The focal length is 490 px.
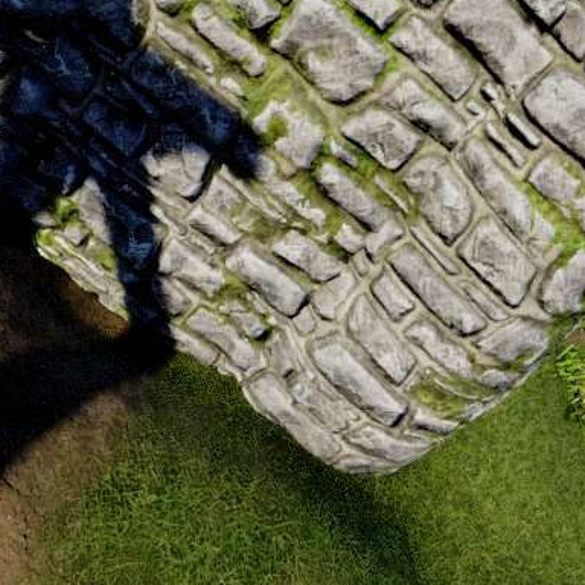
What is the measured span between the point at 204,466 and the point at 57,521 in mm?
935

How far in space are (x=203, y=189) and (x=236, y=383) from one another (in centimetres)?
181

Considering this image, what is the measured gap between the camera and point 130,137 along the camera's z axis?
11.2ft

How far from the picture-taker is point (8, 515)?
2.59 metres

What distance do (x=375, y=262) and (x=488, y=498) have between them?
3084mm

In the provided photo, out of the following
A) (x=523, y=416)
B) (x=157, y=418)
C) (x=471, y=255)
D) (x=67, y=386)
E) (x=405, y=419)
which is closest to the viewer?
(x=471, y=255)

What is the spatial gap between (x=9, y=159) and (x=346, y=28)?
269cm

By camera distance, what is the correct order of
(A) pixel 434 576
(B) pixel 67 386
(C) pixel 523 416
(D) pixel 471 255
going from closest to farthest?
1. (D) pixel 471 255
2. (B) pixel 67 386
3. (A) pixel 434 576
4. (C) pixel 523 416

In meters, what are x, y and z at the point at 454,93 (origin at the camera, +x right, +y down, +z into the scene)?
(1.02, -1.25, 2.87)

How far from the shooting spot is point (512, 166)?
2.82 metres

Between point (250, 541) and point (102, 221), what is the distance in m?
2.48

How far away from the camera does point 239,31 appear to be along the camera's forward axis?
9.73 feet

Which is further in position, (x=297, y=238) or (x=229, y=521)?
(x=297, y=238)

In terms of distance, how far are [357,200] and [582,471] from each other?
15.4 feet

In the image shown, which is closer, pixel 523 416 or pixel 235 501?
pixel 235 501

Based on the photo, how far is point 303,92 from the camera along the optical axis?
10.1ft

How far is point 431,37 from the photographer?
9.04ft

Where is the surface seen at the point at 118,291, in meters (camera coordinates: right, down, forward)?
(-1.46, -0.04, 4.26)

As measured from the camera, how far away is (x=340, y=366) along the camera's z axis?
3.70 metres

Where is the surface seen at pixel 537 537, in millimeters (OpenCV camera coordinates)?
(2424, 2368, 4985)

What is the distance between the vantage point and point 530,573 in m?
4.76

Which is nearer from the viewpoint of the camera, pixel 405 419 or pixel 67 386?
pixel 67 386

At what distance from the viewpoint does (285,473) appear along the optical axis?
3809 millimetres
